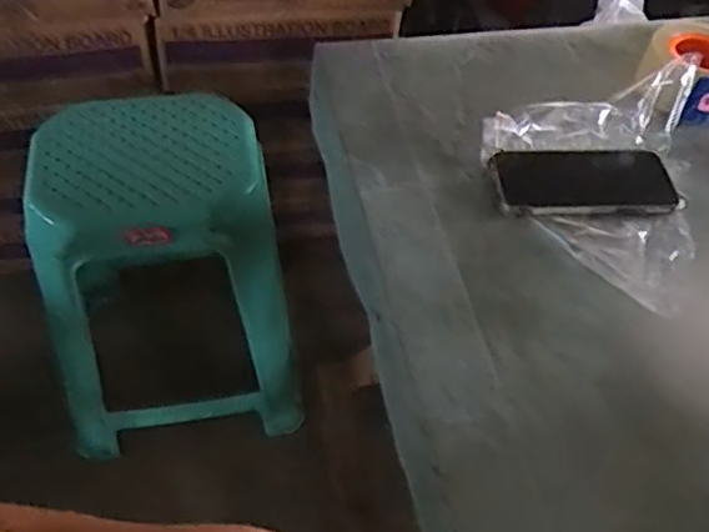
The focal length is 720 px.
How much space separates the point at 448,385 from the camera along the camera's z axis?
517mm

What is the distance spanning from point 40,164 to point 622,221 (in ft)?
2.792

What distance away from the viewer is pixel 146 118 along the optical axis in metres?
1.116

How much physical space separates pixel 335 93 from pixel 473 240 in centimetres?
25.8

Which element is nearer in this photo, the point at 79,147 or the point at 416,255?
the point at 416,255

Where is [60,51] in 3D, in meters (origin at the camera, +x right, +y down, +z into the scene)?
(-0.490, -0.357, 1.202)

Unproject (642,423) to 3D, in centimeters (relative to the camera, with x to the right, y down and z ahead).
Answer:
(20.9, 11.5, 52.3)

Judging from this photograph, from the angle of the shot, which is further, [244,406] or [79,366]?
[244,406]

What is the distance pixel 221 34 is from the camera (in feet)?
4.024

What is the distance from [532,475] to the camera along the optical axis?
490 mm

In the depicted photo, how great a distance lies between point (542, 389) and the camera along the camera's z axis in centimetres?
53.3

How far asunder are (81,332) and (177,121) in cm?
39.8

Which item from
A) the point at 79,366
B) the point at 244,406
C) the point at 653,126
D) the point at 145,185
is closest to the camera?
the point at 653,126

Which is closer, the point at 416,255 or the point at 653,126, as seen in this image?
the point at 416,255

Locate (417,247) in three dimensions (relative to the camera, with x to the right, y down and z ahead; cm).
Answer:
(5.4, -1.5, 61.4)

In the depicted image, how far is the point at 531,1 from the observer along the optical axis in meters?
1.600

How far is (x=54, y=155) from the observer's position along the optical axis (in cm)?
108.2

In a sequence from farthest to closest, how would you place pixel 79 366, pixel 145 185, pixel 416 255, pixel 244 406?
1. pixel 244 406
2. pixel 79 366
3. pixel 145 185
4. pixel 416 255

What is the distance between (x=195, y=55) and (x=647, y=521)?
1.049m

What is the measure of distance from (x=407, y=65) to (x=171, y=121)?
46.1cm

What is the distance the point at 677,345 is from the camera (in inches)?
22.45

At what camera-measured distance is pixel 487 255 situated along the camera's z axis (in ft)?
2.010

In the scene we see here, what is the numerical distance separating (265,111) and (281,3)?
7.11 inches
